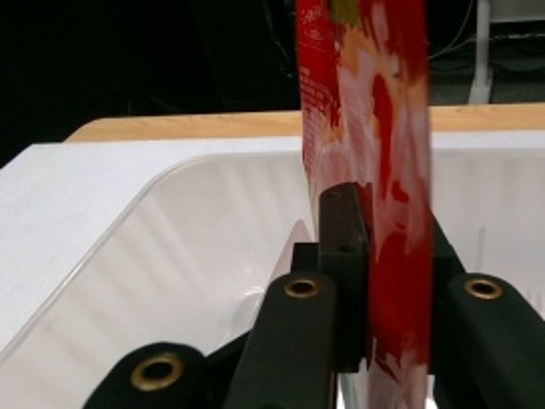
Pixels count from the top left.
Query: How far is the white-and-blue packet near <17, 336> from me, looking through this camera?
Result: not in frame
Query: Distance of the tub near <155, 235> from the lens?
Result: about 20.4 cm
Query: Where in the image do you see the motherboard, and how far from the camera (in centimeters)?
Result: not in view
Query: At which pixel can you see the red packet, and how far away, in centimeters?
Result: <377, 145>, 6.9 cm
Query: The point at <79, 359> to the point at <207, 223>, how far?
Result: about 8.0 cm
